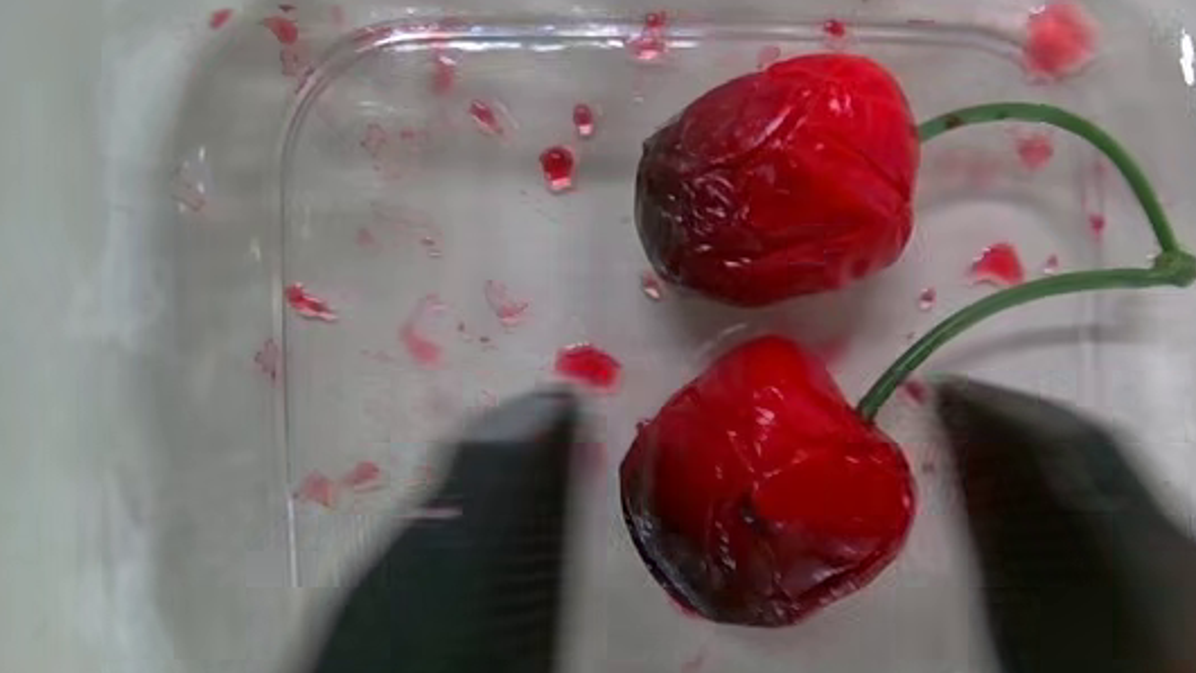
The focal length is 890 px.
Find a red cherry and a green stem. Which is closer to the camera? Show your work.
Red cherry: pixel (777, 186), depth: about 8.7 cm
Green stem: pixel (1172, 267), depth: about 10.9 cm
Depths: 8.7 < 10.9
Closer: red cherry
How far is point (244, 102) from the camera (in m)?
0.107
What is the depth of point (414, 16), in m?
0.107
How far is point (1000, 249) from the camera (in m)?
0.111
